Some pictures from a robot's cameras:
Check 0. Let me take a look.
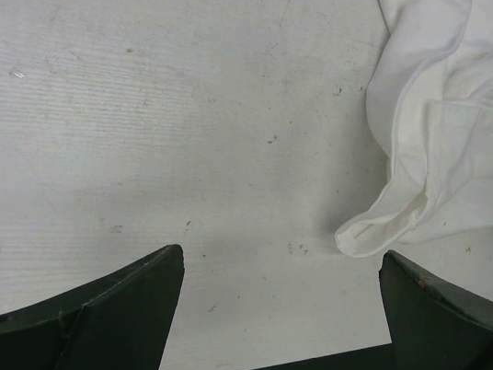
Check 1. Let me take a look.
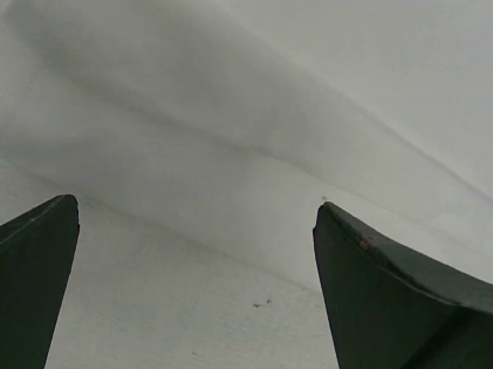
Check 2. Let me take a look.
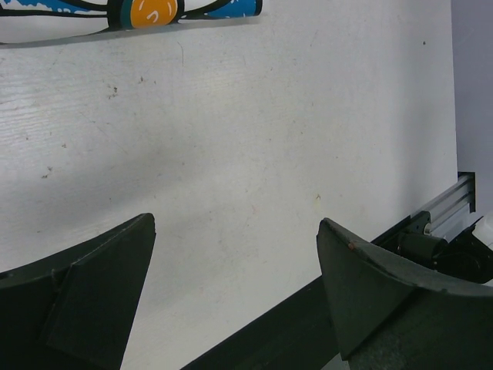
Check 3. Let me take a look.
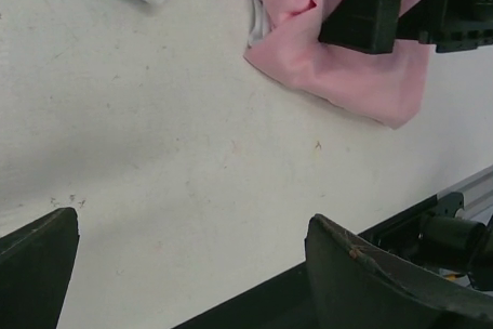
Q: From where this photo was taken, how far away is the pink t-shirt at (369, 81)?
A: approximately 15.0 inches
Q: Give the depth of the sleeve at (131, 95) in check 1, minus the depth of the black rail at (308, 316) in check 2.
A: -8.6 inches
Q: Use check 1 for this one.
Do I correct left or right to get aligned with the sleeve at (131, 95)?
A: left
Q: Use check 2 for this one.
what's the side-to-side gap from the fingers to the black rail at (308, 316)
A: 3.5 inches to the right
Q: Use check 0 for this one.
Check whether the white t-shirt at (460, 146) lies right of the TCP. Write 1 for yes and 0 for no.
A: 1
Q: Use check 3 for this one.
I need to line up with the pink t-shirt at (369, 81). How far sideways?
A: 5.9 inches to the right
